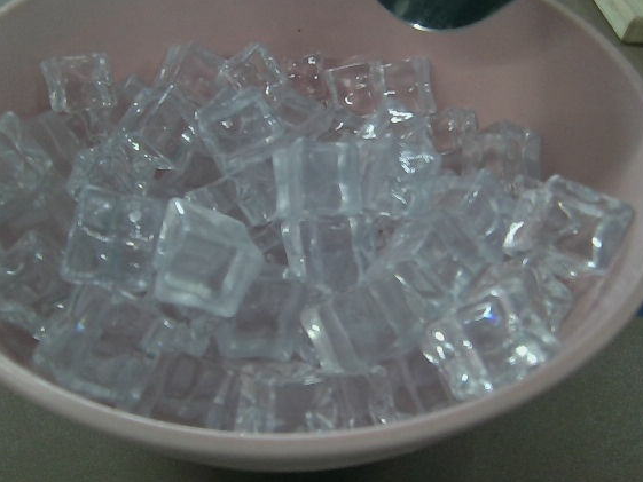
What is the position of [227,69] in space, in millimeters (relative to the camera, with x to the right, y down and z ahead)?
(-36, -66, 204)

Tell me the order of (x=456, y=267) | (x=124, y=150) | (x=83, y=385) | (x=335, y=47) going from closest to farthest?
1. (x=83, y=385)
2. (x=456, y=267)
3. (x=124, y=150)
4. (x=335, y=47)

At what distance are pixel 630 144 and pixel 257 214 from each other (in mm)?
107

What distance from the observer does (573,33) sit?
16.2cm

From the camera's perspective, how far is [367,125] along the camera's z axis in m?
0.205

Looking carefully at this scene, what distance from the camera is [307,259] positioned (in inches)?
5.90

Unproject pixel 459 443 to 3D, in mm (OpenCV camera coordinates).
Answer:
(47, 69, 184)

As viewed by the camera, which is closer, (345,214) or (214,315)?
(214,315)

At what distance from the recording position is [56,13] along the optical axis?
17.5 centimetres

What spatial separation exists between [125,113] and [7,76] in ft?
0.119

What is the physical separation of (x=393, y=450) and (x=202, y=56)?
0.544ft

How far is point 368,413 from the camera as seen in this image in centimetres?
12.0

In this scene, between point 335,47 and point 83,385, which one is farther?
point 335,47

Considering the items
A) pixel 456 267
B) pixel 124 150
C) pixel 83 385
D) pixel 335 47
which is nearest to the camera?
pixel 83 385

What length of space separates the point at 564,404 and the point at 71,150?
188 mm

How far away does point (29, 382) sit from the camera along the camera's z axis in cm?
9.1

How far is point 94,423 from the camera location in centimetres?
8.8

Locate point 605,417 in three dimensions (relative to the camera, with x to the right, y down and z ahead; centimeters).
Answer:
(10.0, 6.2, 19.1)

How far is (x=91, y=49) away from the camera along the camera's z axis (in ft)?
0.614

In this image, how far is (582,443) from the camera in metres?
0.185

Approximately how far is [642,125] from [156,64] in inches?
6.52

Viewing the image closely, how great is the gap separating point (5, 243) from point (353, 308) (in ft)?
0.302

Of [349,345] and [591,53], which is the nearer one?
[349,345]
